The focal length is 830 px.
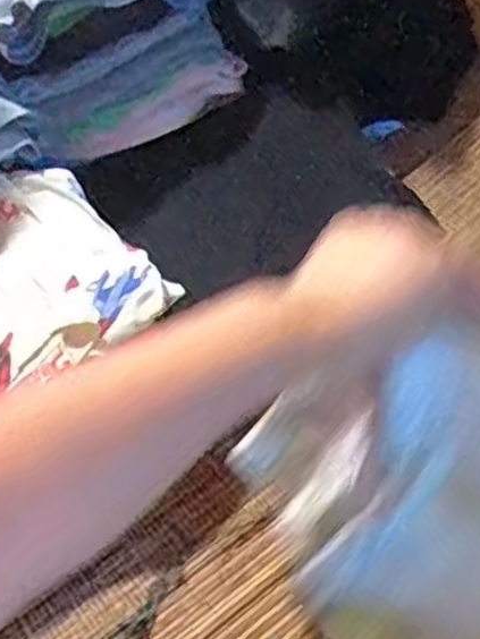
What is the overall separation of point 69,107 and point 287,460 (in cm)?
32.2

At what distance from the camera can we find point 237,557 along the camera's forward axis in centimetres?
55.8

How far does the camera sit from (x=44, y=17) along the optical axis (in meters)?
0.574

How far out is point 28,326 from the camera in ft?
1.678

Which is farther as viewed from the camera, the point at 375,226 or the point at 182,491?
the point at 182,491

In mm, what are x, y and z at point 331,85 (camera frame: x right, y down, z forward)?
(83, -212, 754)

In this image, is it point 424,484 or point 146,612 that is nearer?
point 424,484

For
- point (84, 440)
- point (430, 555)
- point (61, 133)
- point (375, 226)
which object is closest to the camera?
point (84, 440)

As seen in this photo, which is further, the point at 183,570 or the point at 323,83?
the point at 323,83

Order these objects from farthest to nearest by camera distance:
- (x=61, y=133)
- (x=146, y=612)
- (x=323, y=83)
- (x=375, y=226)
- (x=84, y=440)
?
(x=323, y=83)
(x=61, y=133)
(x=146, y=612)
(x=375, y=226)
(x=84, y=440)

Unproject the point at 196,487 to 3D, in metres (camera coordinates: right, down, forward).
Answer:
(-0.030, 0.119, 0.581)

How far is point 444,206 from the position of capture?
0.743 meters

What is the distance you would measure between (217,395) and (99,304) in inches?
6.91

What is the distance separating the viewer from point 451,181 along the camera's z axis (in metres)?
0.756

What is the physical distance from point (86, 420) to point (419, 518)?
0.700ft

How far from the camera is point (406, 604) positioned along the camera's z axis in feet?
1.531

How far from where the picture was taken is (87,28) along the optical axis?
60.1cm

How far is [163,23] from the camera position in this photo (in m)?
0.636

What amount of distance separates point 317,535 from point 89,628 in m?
0.163

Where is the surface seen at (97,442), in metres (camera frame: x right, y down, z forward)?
(-0.060, 0.052, 0.347)

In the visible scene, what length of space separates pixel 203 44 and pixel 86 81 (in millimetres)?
103

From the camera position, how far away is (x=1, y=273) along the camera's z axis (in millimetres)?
536

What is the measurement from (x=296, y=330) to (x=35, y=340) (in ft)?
0.644
